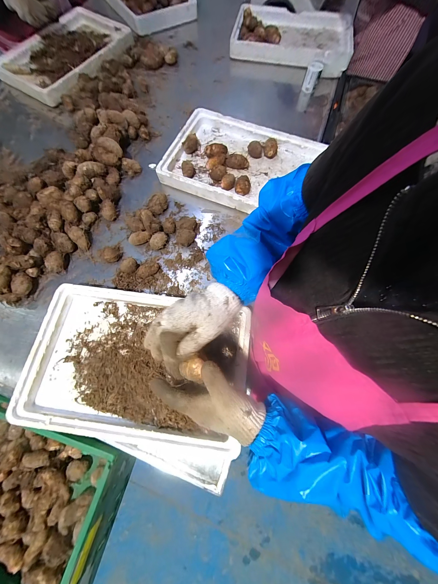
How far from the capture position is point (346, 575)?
901mm

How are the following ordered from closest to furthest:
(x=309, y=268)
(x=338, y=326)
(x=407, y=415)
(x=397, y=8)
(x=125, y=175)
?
(x=407, y=415), (x=338, y=326), (x=309, y=268), (x=125, y=175), (x=397, y=8)

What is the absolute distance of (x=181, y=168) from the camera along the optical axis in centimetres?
62.9

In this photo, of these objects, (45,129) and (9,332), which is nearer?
(9,332)

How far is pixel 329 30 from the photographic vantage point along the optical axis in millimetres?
861

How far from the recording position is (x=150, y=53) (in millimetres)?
729

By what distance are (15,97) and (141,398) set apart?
107.7 centimetres

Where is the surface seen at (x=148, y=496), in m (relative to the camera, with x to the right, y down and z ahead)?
(-0.343, 0.996, 0.997)

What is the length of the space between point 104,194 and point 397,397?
70.5 cm

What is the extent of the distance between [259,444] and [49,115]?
43.57 inches

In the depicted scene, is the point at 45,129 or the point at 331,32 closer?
the point at 45,129

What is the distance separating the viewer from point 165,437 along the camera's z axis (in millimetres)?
397

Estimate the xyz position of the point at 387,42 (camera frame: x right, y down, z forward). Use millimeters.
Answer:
(618, -917, 751)

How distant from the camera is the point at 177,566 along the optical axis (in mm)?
918

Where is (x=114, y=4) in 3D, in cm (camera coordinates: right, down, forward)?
(-38.5, -105.5, 75.0)

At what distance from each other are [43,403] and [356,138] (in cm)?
67.2

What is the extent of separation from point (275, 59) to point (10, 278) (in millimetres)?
1133

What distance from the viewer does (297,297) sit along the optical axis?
0.250 m

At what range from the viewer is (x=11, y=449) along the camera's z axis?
0.528m

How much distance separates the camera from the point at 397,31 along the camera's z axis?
0.732m

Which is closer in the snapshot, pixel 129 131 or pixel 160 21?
pixel 129 131

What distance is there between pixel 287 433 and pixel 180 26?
4.522ft

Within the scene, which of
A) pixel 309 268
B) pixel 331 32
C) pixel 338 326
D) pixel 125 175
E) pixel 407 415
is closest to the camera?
pixel 407 415
